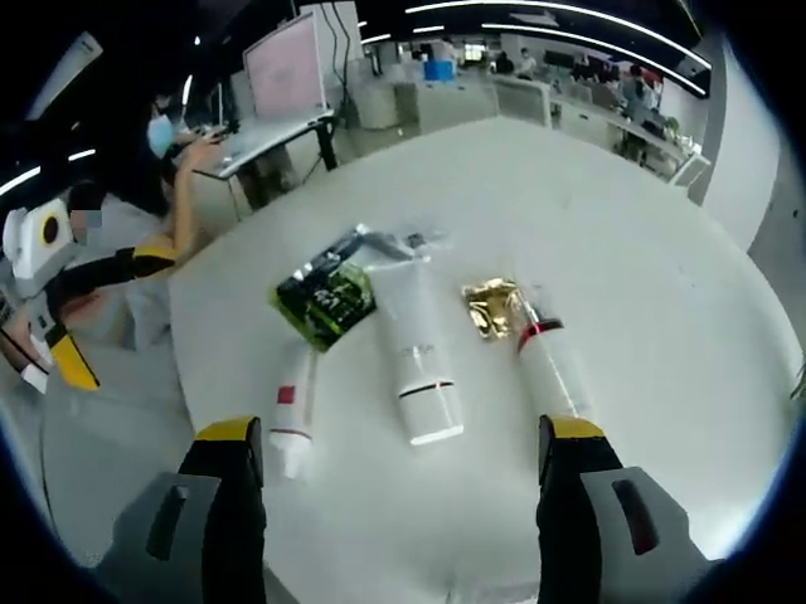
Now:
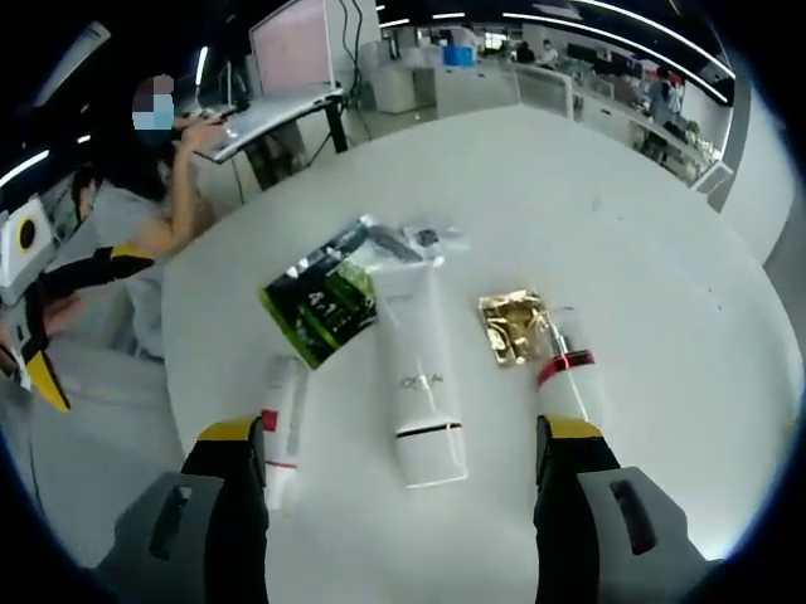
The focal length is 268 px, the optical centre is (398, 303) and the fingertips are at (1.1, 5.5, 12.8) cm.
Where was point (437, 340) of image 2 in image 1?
[428, 319]
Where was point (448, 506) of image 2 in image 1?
[449, 461]
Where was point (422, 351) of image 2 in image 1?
[416, 328]
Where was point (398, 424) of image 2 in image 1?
[400, 387]
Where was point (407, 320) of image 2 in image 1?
[401, 306]
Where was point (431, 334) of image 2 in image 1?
[423, 315]
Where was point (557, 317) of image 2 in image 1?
[528, 294]
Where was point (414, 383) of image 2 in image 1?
[411, 352]
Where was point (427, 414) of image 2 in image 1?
[423, 377]
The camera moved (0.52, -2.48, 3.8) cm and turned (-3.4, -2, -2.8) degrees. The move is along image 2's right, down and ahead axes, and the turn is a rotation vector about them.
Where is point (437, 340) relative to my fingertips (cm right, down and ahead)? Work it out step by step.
In image 1: (428, 319)
Lens distortion: small
Without the rotation = (428, 319) rotated by (3.4, 2, 2.8) degrees = (437, 305)
Parallax in y = 305 − 340 = -35 px
Pixels from centre = 305 − 303 = 2 px
Depth = (focal length × move down − pixels from centre × move ahead) ÷ parallax = (268 × (-2.48) − 2 × 3.8) ÷ (-35) = (-664.64 − 7.6) ÷ (-35) = -672.24 ÷ (-35) = 19.2 cm
Right of the camera = (x − centre x) × depth ÷ focal length = (437 − 398) × 19.2 ÷ 268 = 2.8 cm
Down from the camera = (y − centre y) × depth ÷ focal length = (340 − 303) × 19.2 ÷ 268 = 2.7 cm
Offset = (right, down, depth) − fingertips = (2.8, 2.7, 19.2) − (1.1, 5.5, 12.8) = (1.7, -2.8, 6.4) cm
Is that point where the fingertips would close? no
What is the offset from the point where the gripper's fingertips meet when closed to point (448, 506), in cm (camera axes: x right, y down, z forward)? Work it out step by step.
In image 1: (449, 461)
Lens distortion: too large to triangulate
Depth ≈ 13.6 cm
Right of the camera ≈ 3.3 cm
Down from the camera ≈ 13.4 cm
Offset = (right, down, depth) − fingertips = (3.3, 13.4, 13.6) − (1.1, 5.5, 12.8) = (2.2, 7.9, 0.8) cm
Is that point where the fingertips would close? no
